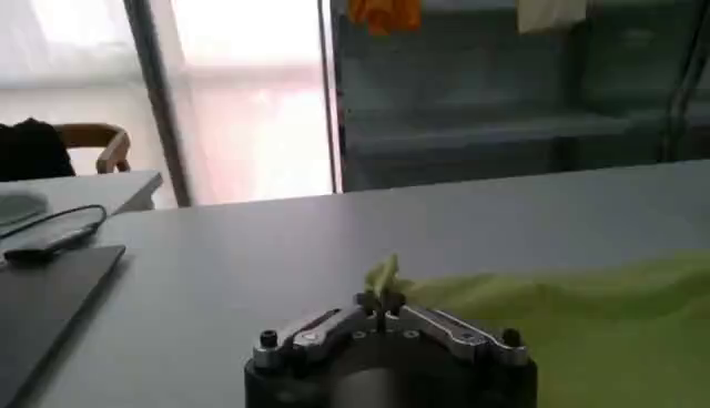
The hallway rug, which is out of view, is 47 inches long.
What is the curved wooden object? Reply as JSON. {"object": "chair"}
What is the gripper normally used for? It is used to grasp and hold objects.
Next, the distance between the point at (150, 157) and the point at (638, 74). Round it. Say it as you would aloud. one hundred eighty-seven centimetres
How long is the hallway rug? 47 inches
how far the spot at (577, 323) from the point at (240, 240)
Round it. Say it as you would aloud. thirty-three centimetres
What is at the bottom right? Yellow-green fabric
